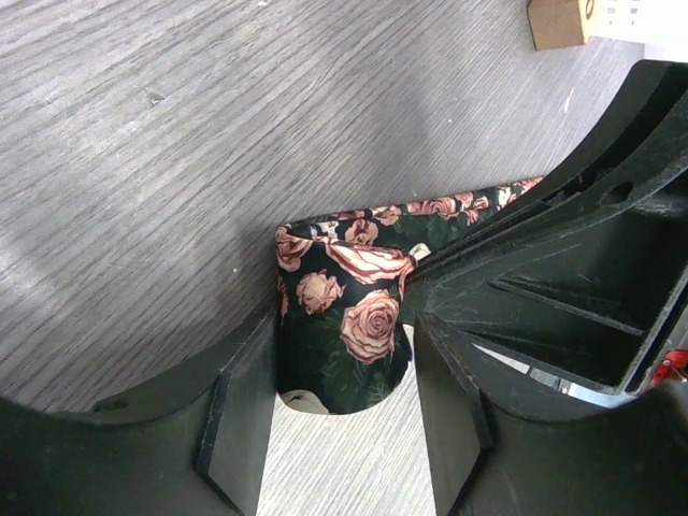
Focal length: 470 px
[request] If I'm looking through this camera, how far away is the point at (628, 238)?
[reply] 14.1 centimeters
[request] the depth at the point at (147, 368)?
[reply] 12.3 centimeters
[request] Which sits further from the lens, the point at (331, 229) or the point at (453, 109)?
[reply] The point at (453, 109)
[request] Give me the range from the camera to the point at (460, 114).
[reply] 23.0 centimeters
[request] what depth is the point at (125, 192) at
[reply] 11.3 centimeters
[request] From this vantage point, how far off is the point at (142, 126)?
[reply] 11.4 centimeters
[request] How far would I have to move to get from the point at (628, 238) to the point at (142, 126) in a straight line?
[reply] 14.2 centimeters
